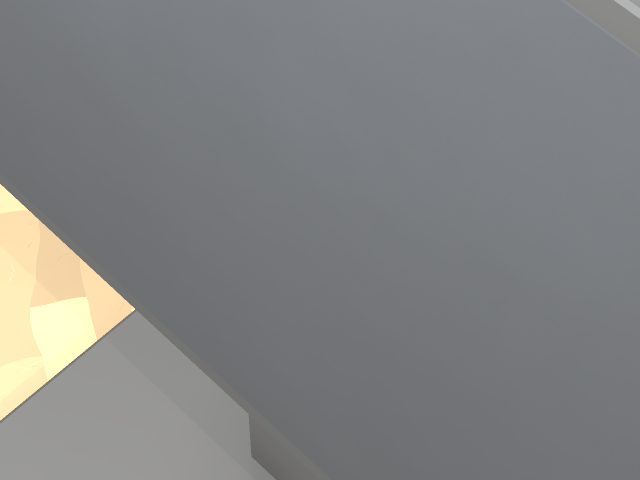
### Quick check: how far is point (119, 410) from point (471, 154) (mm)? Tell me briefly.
The distance is about 341 mm.

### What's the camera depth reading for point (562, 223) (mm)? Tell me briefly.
334 mm from the camera.

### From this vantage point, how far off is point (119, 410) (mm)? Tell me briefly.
Depth: 654 mm.

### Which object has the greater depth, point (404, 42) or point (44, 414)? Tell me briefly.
Point (44, 414) is more distant.

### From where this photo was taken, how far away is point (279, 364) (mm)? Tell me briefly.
Close to 518 mm.

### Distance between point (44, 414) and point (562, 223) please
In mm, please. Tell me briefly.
Best guess: 364 mm.

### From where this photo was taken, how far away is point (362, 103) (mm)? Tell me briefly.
Maybe 366 mm.

